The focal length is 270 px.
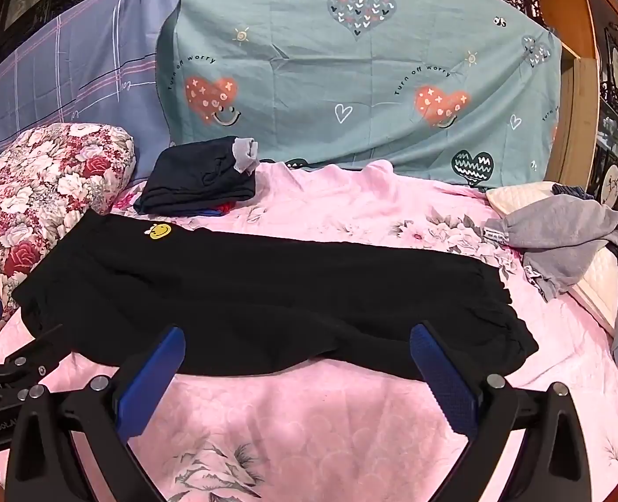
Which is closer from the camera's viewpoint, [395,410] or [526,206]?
[395,410]

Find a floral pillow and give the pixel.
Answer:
(17, 207)

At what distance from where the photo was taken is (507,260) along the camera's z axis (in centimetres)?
42.9

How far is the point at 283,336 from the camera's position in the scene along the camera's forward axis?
9.79 inches

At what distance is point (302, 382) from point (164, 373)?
185mm

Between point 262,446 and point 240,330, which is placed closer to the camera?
point 262,446

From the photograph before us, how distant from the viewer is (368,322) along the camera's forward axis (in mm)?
301

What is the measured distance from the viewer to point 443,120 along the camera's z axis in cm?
58.0

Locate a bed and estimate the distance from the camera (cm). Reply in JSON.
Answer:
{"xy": [328, 427], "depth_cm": 20.2}

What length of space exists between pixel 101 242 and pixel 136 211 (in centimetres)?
11.9

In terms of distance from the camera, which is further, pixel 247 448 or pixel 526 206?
pixel 526 206

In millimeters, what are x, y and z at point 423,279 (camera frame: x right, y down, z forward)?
(168, 41, 370)

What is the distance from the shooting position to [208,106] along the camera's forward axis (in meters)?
0.586

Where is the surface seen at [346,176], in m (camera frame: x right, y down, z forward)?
(0.087, -0.169, 0.599)

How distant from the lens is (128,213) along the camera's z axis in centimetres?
48.3

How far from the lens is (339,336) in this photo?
24.1 cm

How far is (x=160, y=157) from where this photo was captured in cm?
50.5

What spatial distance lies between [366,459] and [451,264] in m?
0.328

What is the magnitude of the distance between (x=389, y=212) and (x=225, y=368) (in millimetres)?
414
